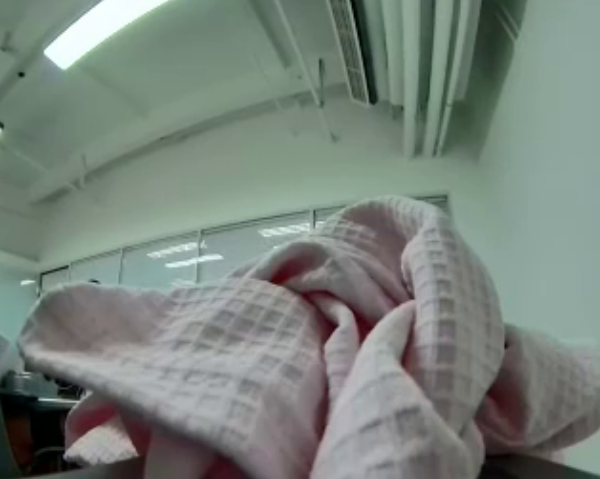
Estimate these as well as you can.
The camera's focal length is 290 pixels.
How far from the camera would you say the surface at (325, 84) is? 2.42 metres
What's the camera's distance to the surface at (113, 275)? 3.07 metres
Report the depth value at the surface at (373, 128). 2.54 metres
Find the distance between the surface at (260, 86) and the camera. 2.55 metres
